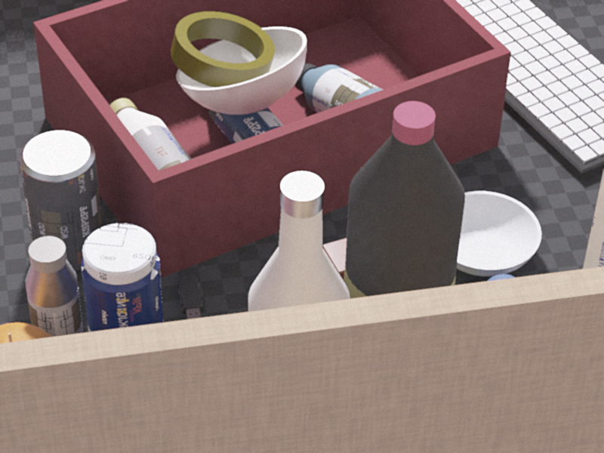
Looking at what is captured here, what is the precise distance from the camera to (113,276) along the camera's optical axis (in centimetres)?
125.7

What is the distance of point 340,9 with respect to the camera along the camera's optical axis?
5.594 ft

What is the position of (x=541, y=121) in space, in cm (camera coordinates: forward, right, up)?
(158.5, 24.2, 10.6)

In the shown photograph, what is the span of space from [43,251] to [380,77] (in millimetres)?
496

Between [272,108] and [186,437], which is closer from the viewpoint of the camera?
[186,437]

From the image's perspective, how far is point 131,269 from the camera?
1.258 m

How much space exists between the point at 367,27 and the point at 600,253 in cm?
56.6

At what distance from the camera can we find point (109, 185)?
1477mm

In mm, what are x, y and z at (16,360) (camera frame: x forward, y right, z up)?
(849, -154, -72)

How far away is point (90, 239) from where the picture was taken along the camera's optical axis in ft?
4.202

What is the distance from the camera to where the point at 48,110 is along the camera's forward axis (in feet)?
5.179

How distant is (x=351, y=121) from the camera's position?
144.1 centimetres

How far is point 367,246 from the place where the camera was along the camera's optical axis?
3.879 ft

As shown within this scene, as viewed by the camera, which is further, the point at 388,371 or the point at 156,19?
the point at 156,19

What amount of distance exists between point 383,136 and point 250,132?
0.435 feet

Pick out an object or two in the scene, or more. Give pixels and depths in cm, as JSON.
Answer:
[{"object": "bottle", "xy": [53, 289], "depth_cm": 130.4}]

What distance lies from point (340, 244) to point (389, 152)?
28.4cm

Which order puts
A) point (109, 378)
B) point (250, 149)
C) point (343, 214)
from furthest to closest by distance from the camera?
point (343, 214) → point (250, 149) → point (109, 378)
